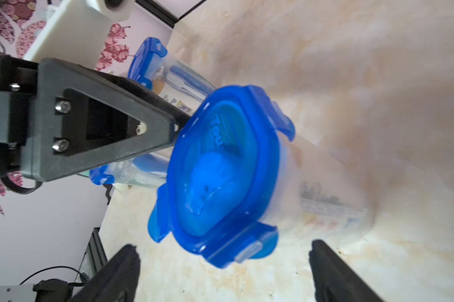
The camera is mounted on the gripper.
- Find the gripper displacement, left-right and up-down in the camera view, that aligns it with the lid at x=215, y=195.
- left: 0.5 centimeters; up: 0.9 centimeters
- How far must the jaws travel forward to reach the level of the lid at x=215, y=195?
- 2.5 centimeters
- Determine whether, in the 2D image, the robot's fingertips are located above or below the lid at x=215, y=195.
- below
